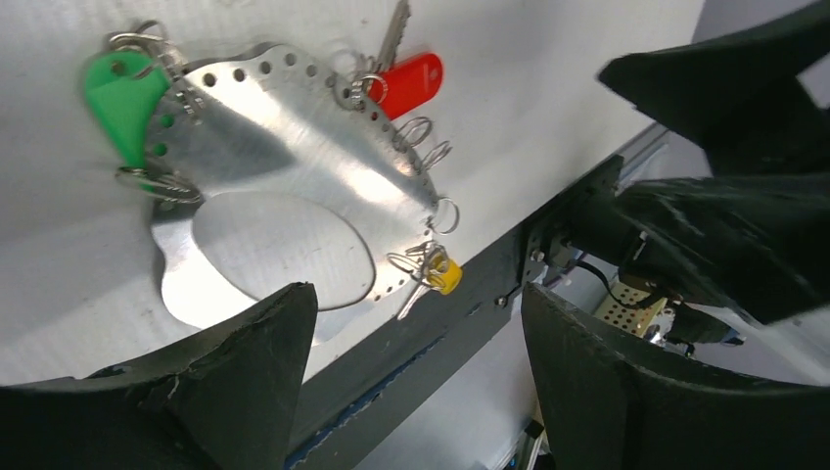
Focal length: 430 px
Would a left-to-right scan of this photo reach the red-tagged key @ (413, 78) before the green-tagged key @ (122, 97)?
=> no
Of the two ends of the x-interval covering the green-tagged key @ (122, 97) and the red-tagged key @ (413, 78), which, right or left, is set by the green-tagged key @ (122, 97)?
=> left
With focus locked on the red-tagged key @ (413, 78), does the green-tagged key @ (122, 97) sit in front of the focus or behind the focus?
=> in front of the focus
